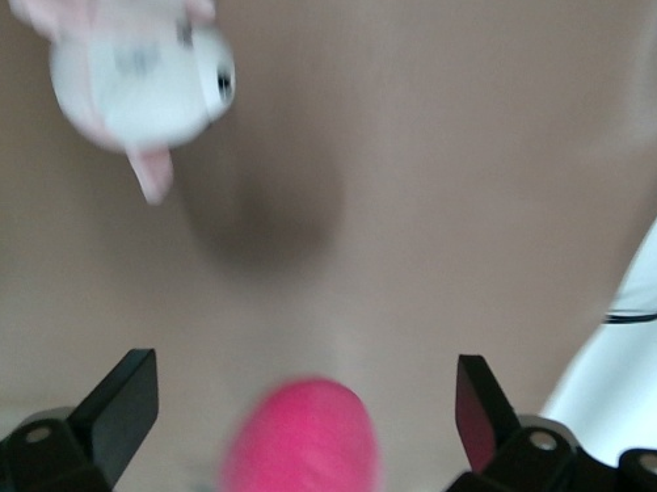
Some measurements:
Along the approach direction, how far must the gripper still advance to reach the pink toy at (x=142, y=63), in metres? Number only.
0.196
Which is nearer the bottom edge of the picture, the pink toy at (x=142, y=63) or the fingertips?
the fingertips
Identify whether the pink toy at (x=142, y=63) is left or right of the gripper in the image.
left
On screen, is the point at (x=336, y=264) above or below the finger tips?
above
